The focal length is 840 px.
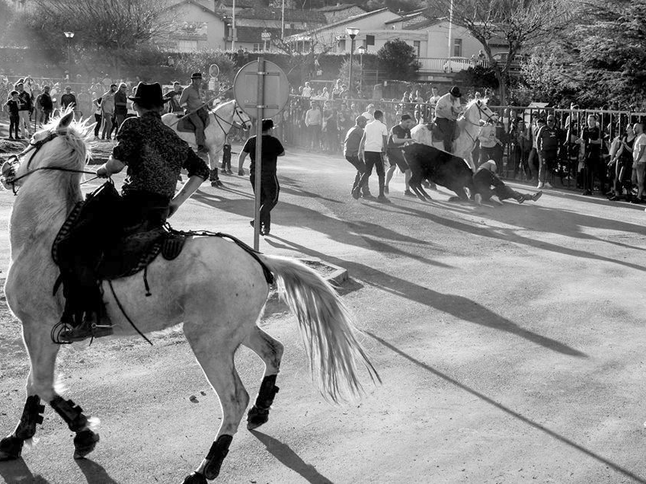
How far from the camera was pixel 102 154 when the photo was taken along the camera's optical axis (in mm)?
24949

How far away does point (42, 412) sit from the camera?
19.7ft

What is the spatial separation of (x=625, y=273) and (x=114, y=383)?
26.5 feet

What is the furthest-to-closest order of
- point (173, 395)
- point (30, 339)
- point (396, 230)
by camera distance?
point (396, 230)
point (173, 395)
point (30, 339)

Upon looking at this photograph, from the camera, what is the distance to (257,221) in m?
10.9

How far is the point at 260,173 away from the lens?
10.7 meters

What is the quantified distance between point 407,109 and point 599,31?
21.0 ft

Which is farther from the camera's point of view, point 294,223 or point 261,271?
point 294,223

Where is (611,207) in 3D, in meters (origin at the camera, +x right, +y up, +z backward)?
(6.50, 0.78, -19.04)

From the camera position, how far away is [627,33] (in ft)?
83.1

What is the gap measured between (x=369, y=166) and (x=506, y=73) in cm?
3371

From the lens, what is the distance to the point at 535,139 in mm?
22124

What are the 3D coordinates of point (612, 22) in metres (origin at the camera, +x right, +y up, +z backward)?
(8.75, 6.64, -25.50)

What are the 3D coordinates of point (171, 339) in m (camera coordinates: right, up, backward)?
(-1.56, -1.01, -8.65)

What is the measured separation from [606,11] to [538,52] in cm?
1561

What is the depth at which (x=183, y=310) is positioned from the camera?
5858 mm

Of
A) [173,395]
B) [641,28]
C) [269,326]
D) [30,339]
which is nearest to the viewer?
[30,339]

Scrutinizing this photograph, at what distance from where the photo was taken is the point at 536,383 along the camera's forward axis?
7.62 meters

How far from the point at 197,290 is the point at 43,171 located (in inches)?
60.0

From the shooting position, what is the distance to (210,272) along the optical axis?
5703 millimetres

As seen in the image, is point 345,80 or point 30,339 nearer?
point 30,339

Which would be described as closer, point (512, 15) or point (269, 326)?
point (269, 326)

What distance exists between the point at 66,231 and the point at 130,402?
1.71 m
